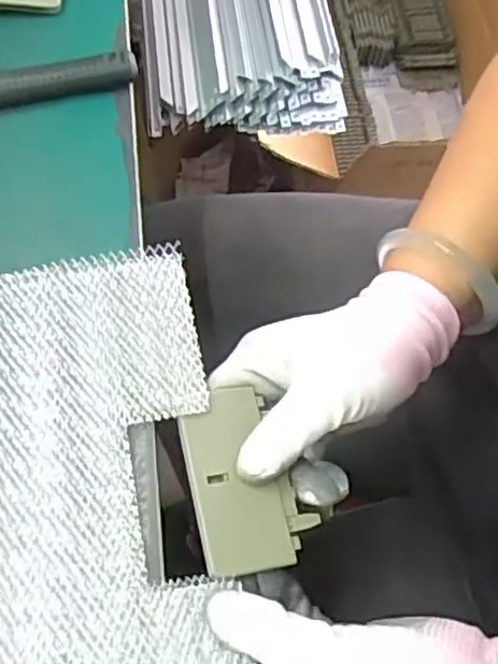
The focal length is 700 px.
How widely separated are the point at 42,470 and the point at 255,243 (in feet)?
0.981

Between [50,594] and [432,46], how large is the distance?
1020mm

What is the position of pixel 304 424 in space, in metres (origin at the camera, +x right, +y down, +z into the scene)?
(0.026, 0.043, 0.336)

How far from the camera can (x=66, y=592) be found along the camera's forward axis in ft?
0.994

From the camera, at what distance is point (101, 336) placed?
13.79 inches

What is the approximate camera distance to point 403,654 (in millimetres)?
295

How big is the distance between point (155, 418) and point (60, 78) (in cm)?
21.5

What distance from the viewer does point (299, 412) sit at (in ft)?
1.118

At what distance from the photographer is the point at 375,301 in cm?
37.3

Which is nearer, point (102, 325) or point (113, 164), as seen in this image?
point (102, 325)

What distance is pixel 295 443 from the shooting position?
0.332 metres

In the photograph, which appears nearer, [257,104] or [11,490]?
[11,490]

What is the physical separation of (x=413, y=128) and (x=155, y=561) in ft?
2.912

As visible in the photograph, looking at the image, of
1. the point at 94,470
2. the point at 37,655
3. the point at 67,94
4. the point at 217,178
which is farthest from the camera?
the point at 217,178

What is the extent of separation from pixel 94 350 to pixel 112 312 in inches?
0.85

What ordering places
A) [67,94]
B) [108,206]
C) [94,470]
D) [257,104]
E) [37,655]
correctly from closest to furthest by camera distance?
[37,655] < [94,470] < [67,94] < [108,206] < [257,104]

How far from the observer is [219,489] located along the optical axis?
33.2 cm

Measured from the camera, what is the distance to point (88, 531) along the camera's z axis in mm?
314

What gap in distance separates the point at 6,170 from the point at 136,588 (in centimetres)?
26.9

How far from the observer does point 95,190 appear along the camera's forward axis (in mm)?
456

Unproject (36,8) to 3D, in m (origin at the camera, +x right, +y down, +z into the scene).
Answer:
(-0.138, -0.210, 0.436)

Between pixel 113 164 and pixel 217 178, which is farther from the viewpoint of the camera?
pixel 217 178

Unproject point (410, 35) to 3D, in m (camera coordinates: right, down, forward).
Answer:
(0.247, -0.456, 1.072)
